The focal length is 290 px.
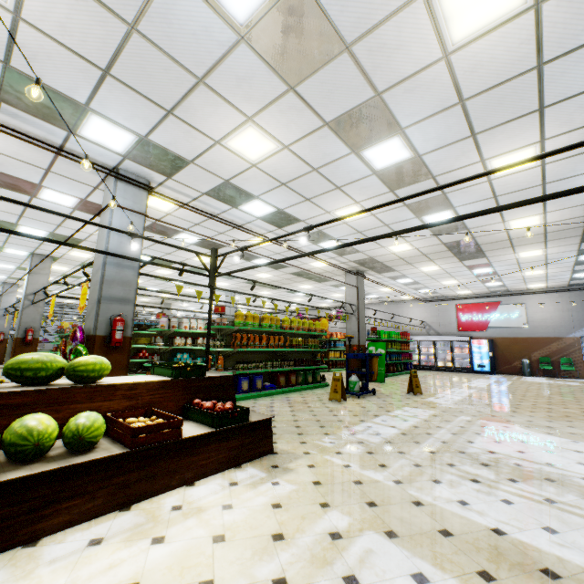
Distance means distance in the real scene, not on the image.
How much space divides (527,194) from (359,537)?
7933mm

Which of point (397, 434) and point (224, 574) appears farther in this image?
point (397, 434)

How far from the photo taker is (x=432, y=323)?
20656 millimetres

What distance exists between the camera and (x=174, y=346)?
1016cm

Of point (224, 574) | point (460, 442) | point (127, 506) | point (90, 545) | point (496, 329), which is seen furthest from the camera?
point (496, 329)

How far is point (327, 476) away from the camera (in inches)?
129

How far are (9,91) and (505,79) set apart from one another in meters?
7.00

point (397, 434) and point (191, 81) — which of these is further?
point (397, 434)

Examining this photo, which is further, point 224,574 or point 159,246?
point 159,246

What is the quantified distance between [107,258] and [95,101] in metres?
2.65

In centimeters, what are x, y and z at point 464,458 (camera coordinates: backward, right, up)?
(-390, 231, -223)

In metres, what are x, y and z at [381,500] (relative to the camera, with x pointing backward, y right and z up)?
(-2.79, 0.86, -1.99)

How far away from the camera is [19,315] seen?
1181 centimetres

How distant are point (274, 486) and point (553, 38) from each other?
19.4 feet

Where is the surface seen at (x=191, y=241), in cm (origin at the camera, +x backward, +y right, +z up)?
(-1032, -356, 179)

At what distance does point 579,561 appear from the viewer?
6.64ft

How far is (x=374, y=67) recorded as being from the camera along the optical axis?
3797 mm

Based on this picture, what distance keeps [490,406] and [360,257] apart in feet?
21.4

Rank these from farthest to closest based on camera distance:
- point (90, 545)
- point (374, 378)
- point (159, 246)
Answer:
point (159, 246) > point (374, 378) > point (90, 545)

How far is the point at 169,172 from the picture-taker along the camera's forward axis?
20.4 feet

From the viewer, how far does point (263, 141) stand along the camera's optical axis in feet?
17.1

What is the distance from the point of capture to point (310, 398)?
823cm

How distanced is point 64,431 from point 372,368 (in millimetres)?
8292
